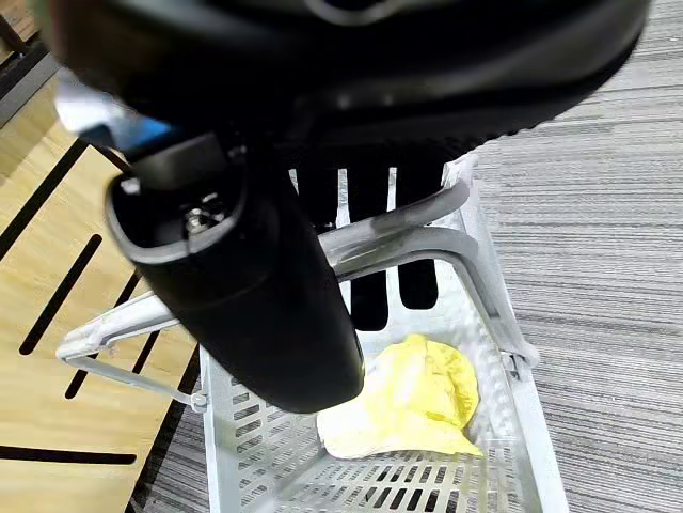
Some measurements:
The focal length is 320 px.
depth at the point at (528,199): 0.720m
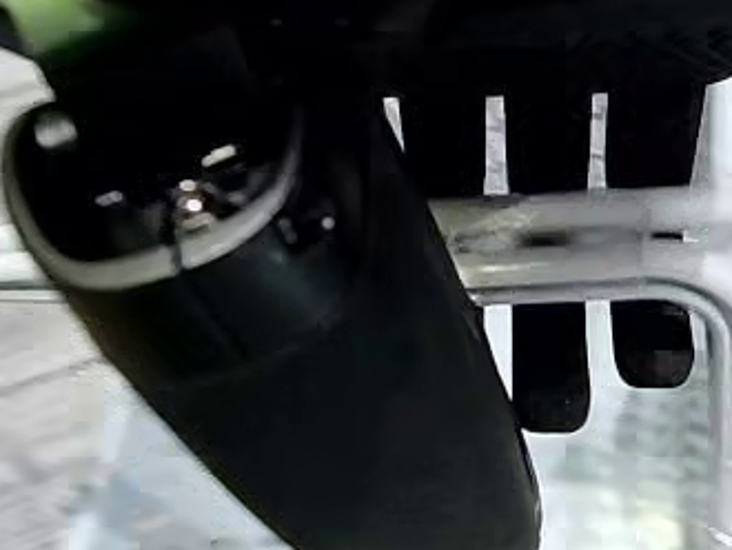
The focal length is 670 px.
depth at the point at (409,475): 0.076m
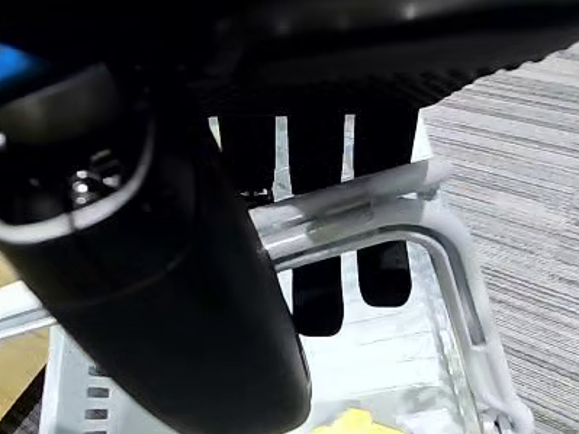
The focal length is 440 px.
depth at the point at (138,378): 0.067m
